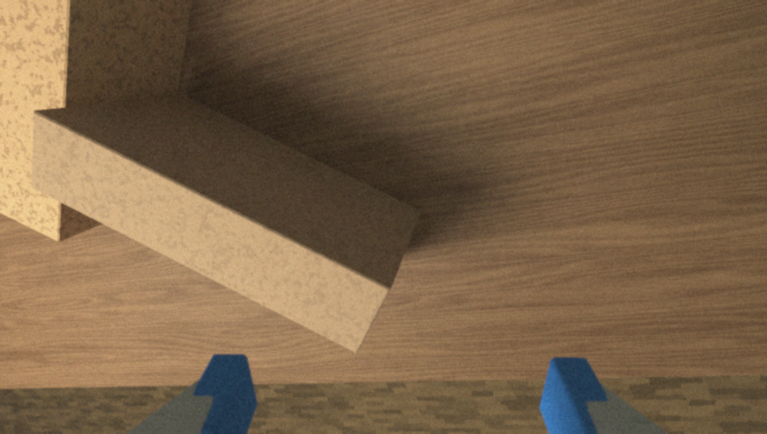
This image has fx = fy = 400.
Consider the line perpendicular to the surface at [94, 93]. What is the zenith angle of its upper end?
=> 90 degrees.
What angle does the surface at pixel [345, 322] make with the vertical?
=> 90 degrees.
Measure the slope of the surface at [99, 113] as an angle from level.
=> 90 degrees.
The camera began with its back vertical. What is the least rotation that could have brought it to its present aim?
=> 66 degrees.
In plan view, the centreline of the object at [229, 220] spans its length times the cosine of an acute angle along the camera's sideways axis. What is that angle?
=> 23 degrees.
